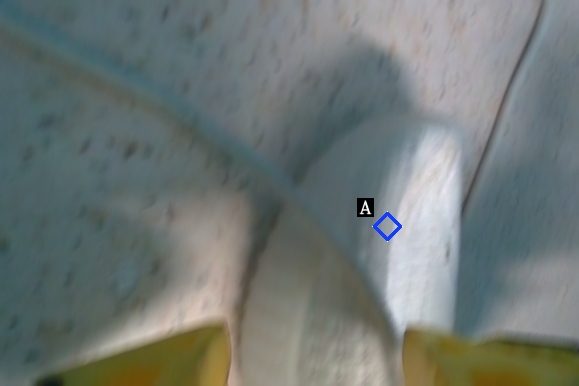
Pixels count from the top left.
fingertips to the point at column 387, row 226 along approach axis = 2 centimeters.
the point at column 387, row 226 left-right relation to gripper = Right.
